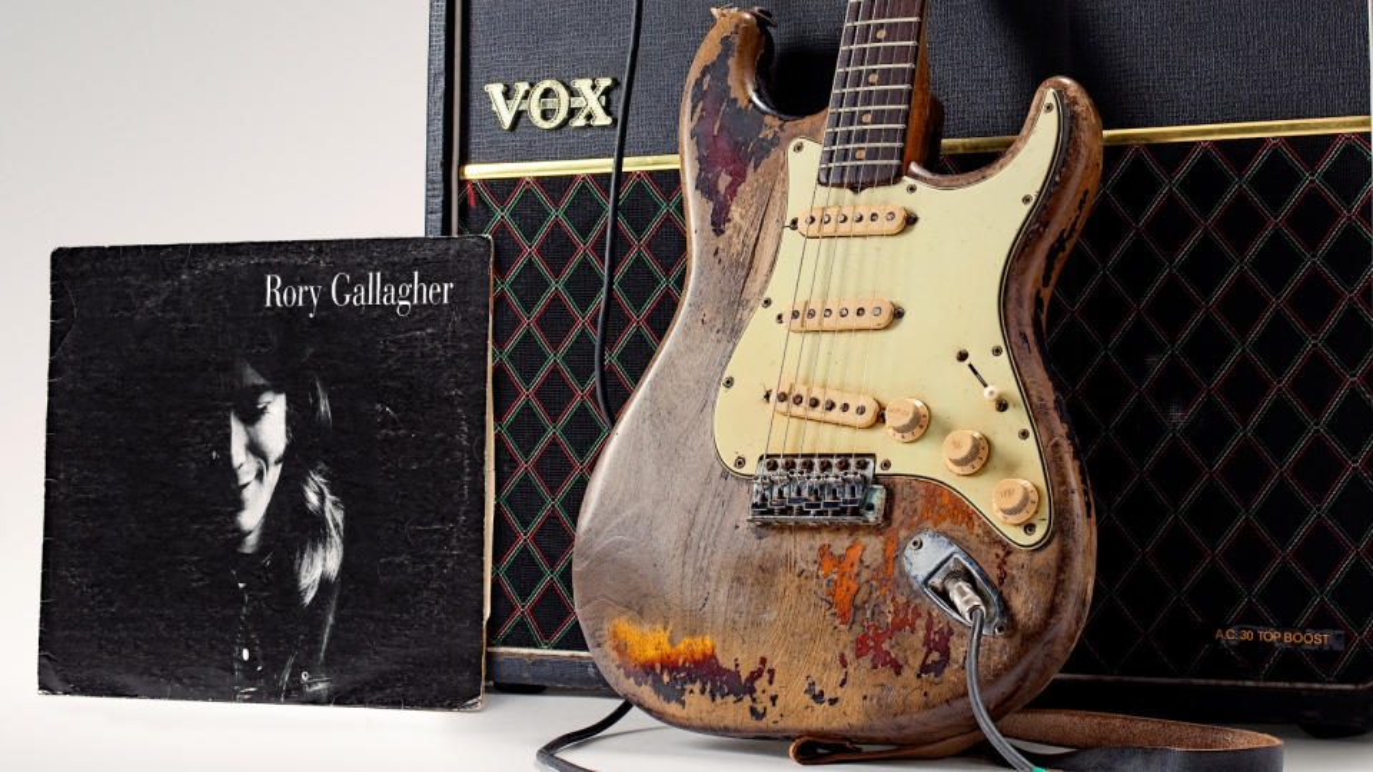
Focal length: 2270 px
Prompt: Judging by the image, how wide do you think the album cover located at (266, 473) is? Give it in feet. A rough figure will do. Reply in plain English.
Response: About 1 foot.

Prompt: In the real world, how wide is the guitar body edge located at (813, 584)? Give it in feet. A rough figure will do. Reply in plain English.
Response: Close to 1 foot.

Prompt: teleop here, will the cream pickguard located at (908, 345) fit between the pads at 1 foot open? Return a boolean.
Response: true

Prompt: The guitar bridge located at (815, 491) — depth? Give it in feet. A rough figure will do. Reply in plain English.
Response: I'd say 5 feet.

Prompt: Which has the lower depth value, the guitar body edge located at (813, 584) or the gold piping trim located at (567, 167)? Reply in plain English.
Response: The guitar body edge is closer to the camera.

